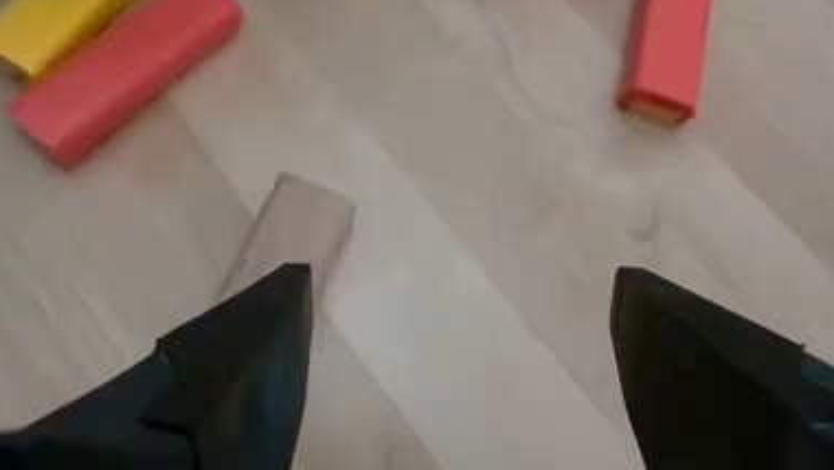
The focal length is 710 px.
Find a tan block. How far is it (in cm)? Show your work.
Pixel: (288, 233)
Edges: (249, 233), (332, 274)
Apparent size = √((332 − 249)² + (274 − 233)²) = 93 px
Real size ≈ 2.7 cm
Distance from the camera = focal length × real size / apparent size = 710 × 2.7 / 93 = 20.6 cm
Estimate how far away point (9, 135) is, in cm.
21.9
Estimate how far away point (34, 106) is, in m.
0.208
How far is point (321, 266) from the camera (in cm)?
20.2
